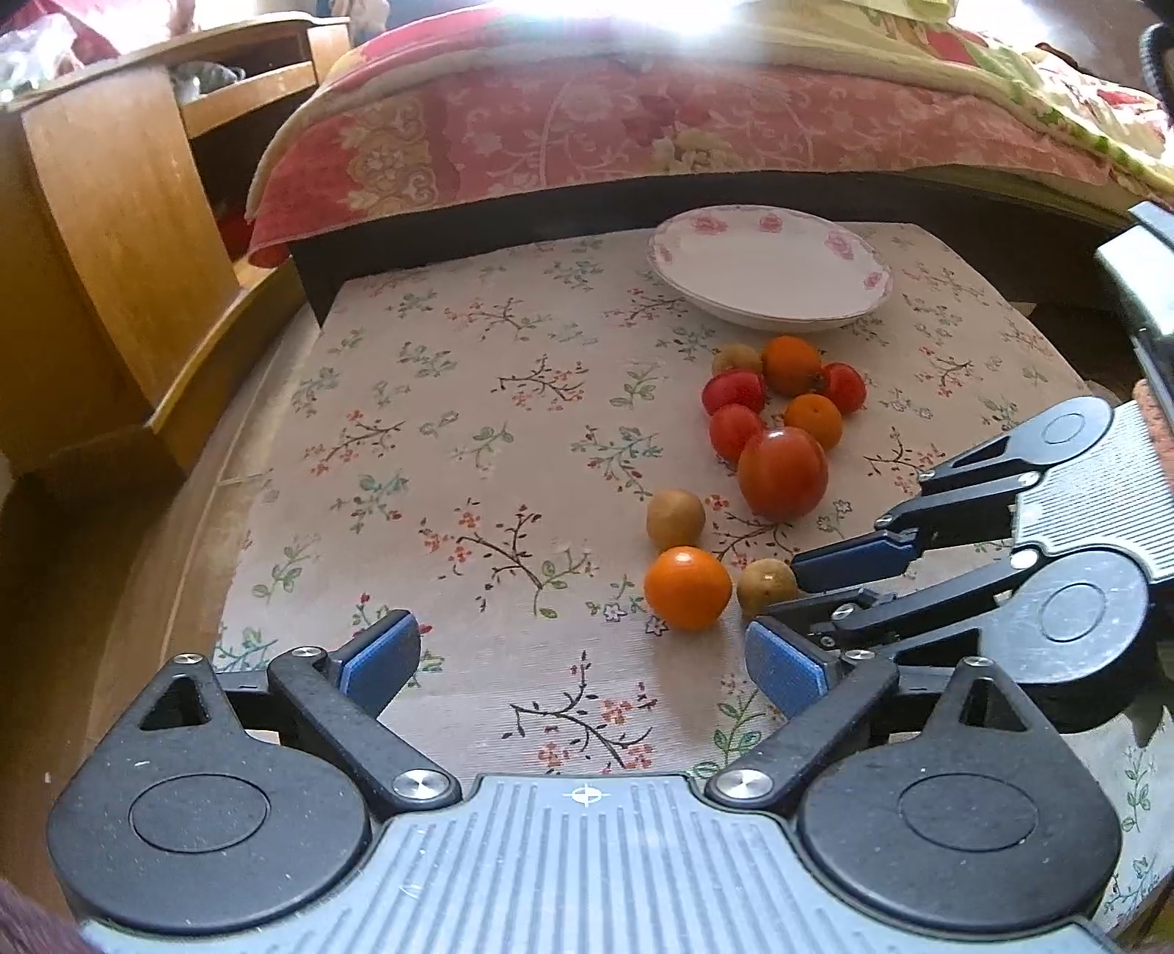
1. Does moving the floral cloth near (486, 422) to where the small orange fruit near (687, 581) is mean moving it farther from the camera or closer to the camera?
Closer
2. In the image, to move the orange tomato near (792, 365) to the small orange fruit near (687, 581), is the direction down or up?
Down
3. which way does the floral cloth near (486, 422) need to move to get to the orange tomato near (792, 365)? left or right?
Right
